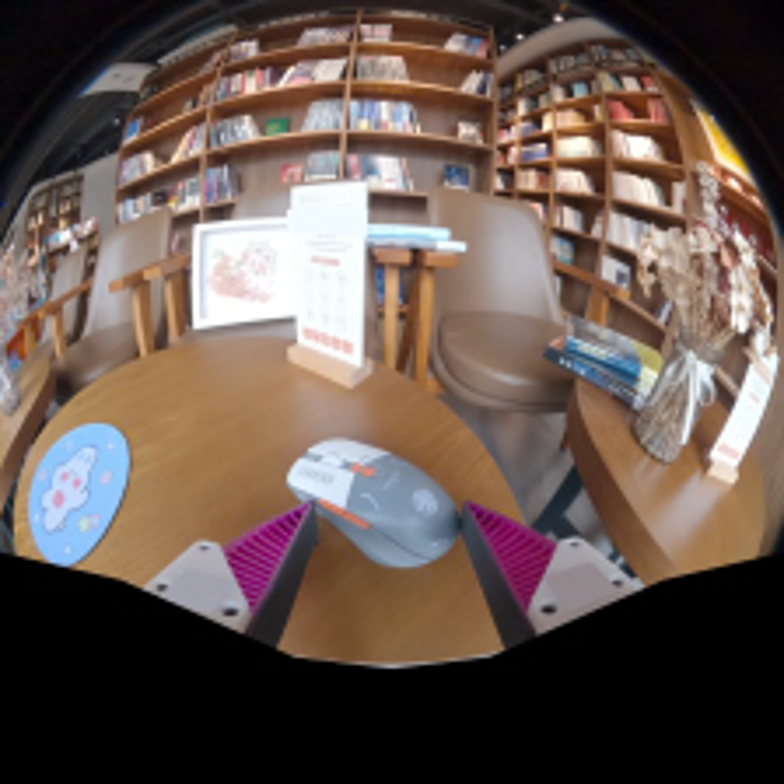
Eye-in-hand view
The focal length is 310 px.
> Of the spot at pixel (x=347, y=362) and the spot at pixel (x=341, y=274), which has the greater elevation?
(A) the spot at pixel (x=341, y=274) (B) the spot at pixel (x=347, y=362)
(A)
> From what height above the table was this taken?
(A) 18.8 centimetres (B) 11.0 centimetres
(A)
